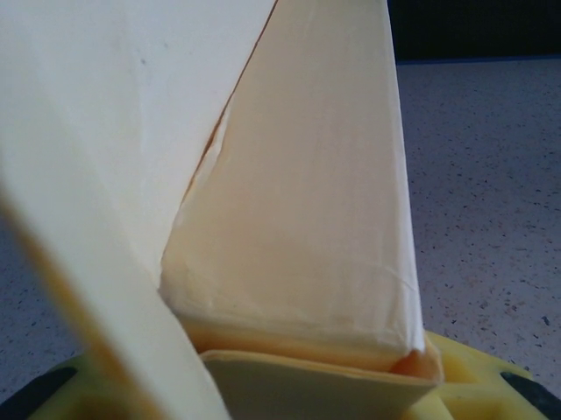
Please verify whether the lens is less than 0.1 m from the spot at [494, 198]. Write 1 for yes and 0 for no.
0
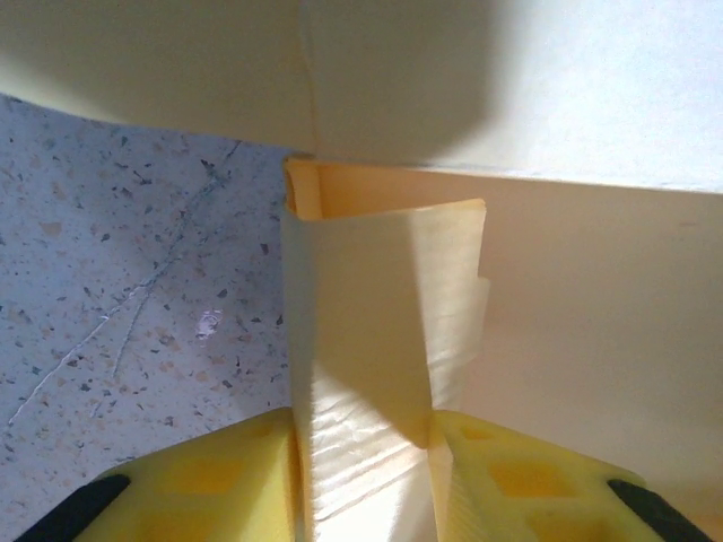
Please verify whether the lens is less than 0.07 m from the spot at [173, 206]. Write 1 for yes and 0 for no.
0
